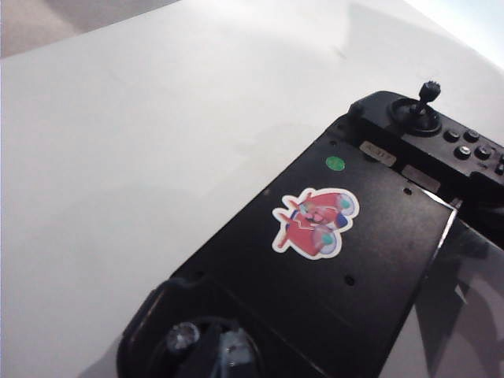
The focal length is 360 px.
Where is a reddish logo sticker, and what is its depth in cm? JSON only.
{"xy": [316, 216], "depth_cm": 16.7}
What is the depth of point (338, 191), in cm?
17.9
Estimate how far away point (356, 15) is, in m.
0.34
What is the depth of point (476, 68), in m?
0.35
